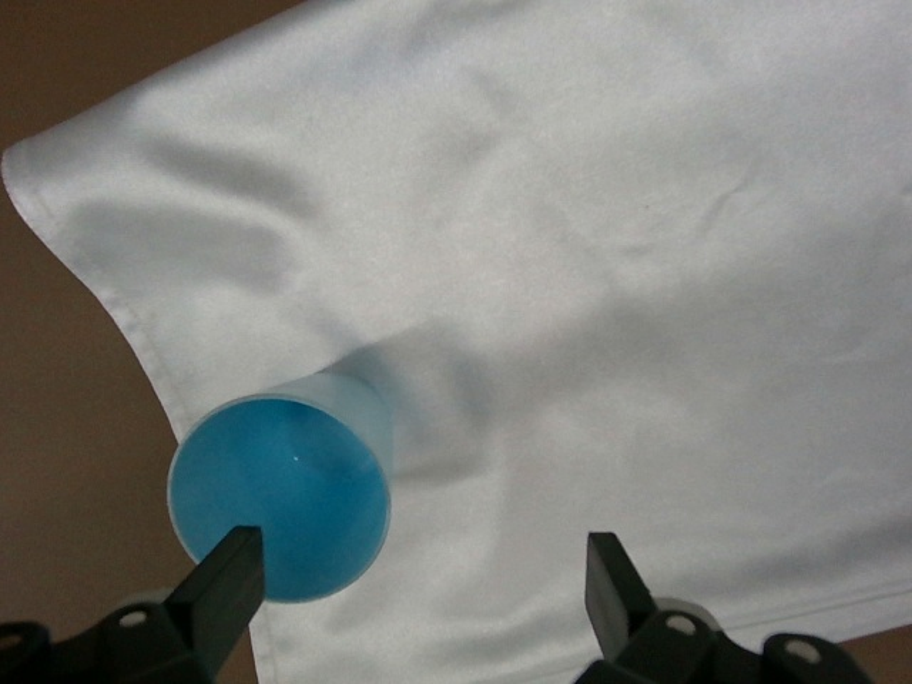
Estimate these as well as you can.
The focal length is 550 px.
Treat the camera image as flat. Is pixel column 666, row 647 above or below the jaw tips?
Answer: Pixel column 666, row 647 appears below the jaw tips in the camera image.
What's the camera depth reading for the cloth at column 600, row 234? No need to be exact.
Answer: It's 240 mm away.
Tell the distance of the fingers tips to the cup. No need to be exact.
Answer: The gap is 126 mm.
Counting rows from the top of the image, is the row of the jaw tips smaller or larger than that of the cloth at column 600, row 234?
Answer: The row number is larger for the jaw tips.
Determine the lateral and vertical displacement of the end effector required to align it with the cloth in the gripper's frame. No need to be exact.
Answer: I'd say 71 mm right and 105 mm up.
